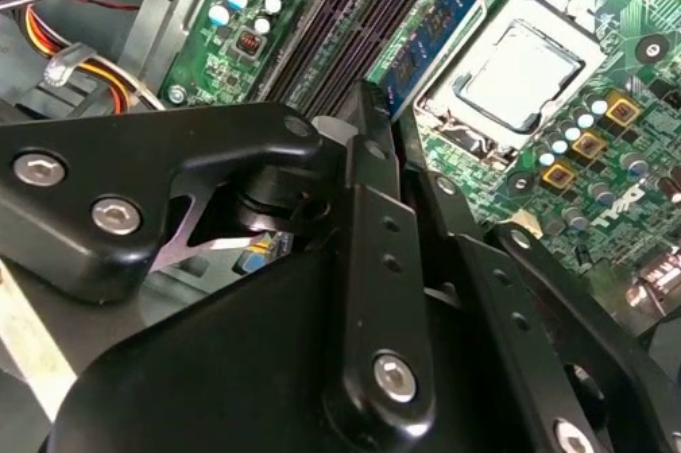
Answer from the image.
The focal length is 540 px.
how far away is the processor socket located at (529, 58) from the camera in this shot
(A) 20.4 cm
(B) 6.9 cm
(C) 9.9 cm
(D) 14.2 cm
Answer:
A
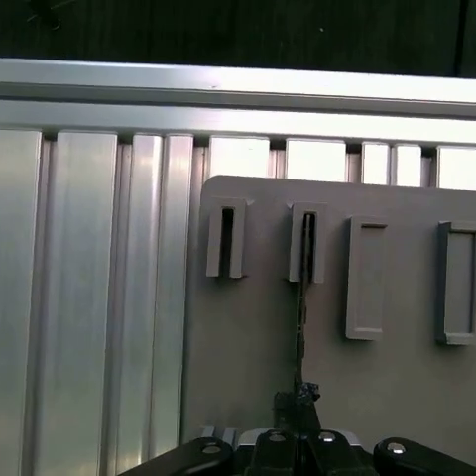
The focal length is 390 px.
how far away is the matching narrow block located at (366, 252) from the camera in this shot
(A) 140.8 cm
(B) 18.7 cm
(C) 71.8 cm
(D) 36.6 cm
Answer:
B
